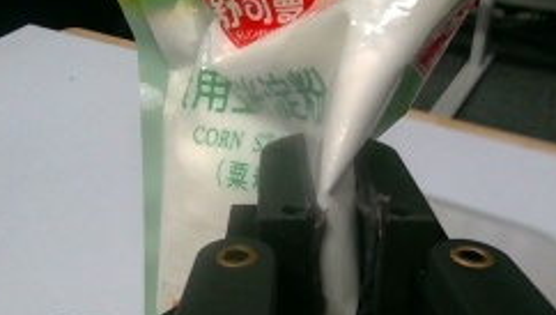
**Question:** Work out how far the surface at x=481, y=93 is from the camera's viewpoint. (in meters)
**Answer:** approximately 1.69 m

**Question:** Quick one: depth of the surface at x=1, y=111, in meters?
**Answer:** approximately 0.52 m

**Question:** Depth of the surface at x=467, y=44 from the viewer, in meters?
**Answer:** approximately 1.98 m

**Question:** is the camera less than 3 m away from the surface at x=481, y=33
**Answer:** yep

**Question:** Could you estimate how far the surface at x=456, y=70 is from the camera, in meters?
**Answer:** approximately 1.83 m

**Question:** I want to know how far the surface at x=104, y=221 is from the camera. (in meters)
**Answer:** approximately 0.38 m

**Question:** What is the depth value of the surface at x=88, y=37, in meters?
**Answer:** approximately 0.65 m

